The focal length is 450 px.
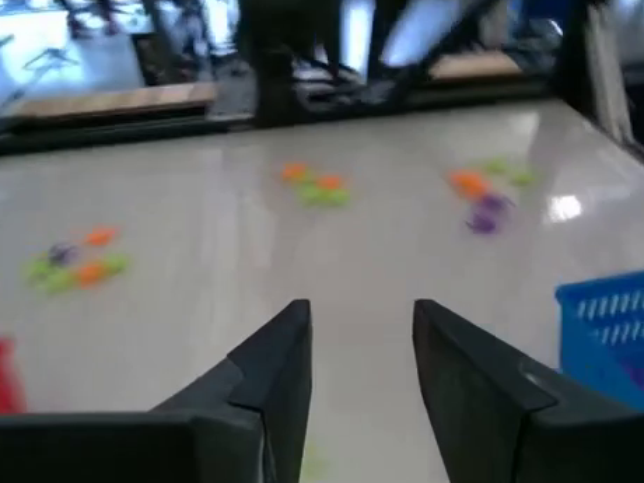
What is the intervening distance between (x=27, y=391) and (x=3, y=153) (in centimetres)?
36.9

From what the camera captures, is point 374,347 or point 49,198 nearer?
point 374,347

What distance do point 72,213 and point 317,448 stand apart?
0.337 metres

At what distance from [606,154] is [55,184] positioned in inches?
23.04

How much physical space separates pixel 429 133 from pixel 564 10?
0.210 meters

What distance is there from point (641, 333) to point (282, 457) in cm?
29.3

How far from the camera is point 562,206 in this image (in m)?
0.407

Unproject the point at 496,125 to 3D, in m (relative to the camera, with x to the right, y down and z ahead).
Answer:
(0.205, -0.137, 0.532)

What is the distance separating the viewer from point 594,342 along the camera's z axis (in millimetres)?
237

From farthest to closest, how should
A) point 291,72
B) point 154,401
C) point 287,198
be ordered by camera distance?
point 291,72
point 287,198
point 154,401

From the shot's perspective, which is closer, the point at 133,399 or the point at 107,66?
the point at 133,399

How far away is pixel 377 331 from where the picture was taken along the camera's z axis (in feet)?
1.029

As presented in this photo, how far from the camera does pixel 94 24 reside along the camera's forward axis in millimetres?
3437

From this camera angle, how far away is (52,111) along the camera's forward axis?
0.602m

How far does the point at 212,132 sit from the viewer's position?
21.64 inches

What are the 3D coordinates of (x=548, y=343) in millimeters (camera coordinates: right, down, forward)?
(150, 68, 299)

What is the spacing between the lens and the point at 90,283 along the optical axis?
364mm

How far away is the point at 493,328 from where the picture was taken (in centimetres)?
30.9

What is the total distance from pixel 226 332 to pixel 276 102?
0.325 metres

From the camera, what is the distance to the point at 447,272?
352 mm

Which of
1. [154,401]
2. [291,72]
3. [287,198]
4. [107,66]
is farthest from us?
[107,66]

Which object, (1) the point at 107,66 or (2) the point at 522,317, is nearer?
(2) the point at 522,317

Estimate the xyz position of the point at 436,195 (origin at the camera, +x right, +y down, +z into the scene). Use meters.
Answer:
(0.108, -0.044, 0.430)
